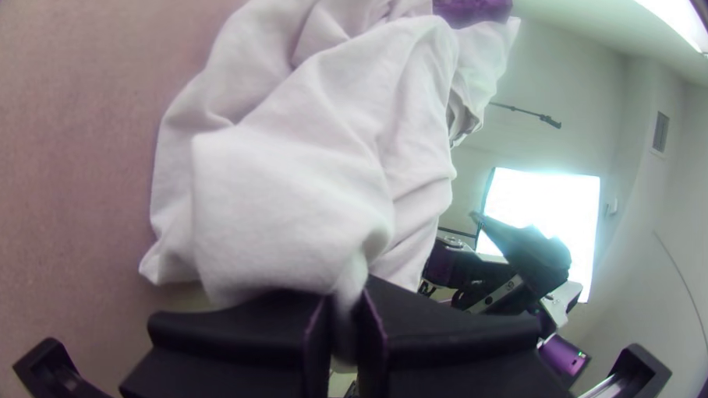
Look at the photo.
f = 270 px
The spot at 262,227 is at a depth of 71 mm.
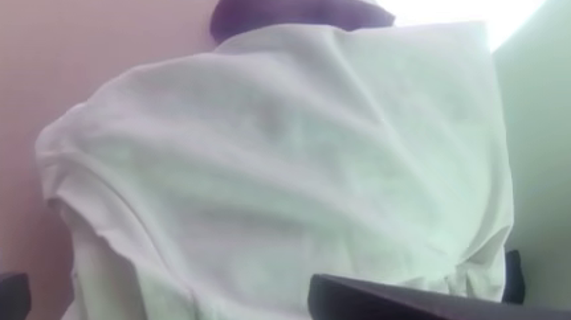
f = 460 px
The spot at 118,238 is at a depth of 196 mm.
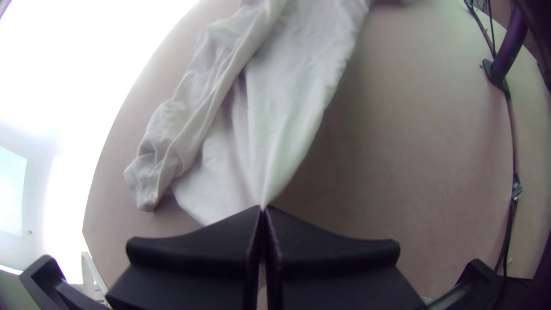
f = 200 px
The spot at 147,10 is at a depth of 451 mm.
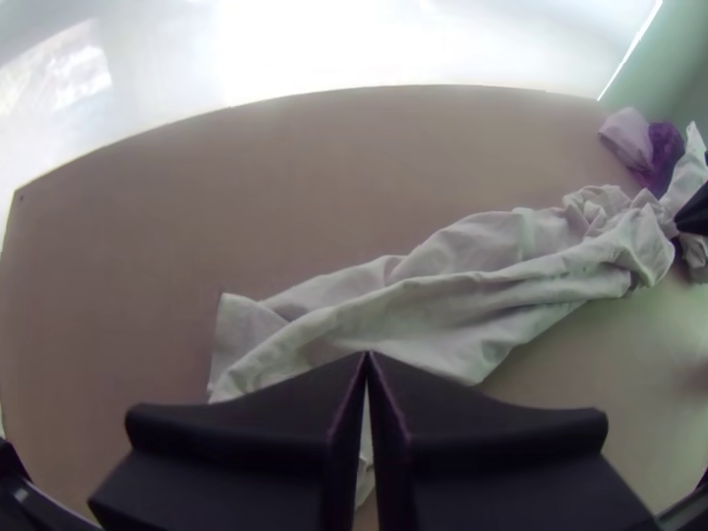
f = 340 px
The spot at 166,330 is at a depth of 242 mm.
